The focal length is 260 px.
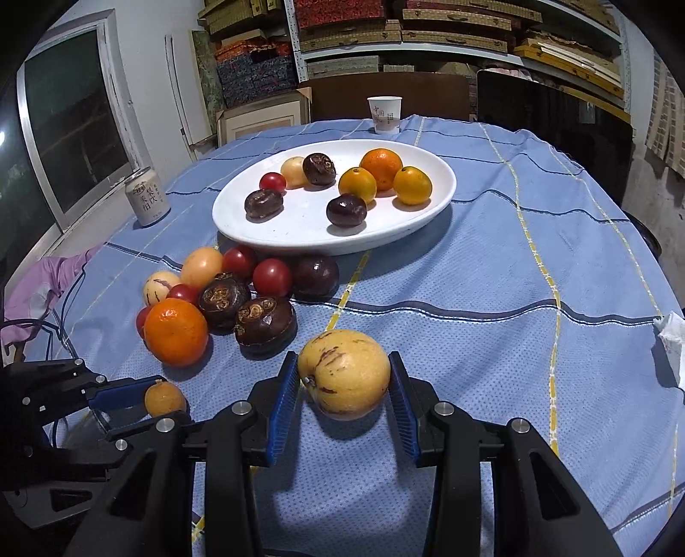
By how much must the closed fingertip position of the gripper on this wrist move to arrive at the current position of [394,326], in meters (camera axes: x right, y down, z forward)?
(0.029, -0.016, 0.029)

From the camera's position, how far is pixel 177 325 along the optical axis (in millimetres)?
137

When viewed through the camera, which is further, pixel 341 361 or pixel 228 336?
pixel 228 336

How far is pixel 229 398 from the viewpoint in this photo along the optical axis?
139mm

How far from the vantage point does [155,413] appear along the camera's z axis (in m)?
0.114

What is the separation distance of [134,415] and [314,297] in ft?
0.538

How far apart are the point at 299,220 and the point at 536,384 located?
0.239 m

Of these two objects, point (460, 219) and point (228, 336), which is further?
point (460, 219)

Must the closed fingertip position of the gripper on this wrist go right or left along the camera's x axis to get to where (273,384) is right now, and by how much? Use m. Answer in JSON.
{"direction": "left", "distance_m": 0.028}

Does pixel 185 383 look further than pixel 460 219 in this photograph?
No

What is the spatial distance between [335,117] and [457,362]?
1434 millimetres

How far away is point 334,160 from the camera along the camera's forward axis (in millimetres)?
337

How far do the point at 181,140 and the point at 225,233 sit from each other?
154.4 centimetres

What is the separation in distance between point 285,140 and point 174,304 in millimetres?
539

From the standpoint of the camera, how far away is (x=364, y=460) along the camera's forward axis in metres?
0.106

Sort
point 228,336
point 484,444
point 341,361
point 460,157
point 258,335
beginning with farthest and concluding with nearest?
point 460,157
point 228,336
point 258,335
point 341,361
point 484,444

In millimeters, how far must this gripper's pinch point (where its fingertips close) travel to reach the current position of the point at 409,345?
43

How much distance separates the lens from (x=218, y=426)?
0.220 feet

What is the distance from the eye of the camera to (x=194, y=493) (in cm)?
9.0

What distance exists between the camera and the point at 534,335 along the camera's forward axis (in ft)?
0.433

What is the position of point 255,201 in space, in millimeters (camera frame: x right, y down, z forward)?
(-92, -93, 249)

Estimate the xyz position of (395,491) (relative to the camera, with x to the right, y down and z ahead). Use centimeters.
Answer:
(2.3, 9.0, 9.3)

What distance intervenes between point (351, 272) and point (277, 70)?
1.628m

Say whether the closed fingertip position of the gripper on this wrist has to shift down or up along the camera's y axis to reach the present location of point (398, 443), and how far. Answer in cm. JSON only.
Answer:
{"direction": "down", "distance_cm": 3.6}

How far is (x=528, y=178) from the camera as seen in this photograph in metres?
0.283

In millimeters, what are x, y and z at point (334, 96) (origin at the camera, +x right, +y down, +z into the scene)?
(-52, -1031, 1114)

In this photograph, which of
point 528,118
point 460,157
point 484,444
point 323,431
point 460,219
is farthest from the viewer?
point 528,118
